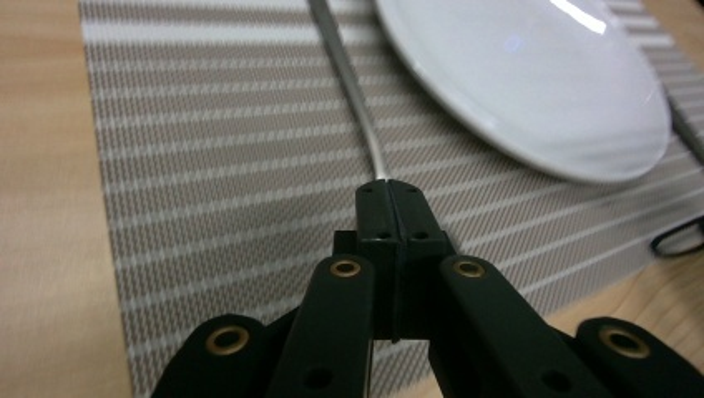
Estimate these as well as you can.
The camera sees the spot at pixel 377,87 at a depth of 7 inches.
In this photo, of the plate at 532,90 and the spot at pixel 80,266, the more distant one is the plate at 532,90.
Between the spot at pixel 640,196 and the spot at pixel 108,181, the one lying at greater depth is the spot at pixel 640,196.
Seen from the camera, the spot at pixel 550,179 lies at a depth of 7 inches.
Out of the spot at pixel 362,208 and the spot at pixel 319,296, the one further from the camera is the spot at pixel 362,208.
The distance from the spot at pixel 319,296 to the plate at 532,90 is 8 inches.
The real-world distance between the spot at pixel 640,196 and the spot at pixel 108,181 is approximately 10 inches.
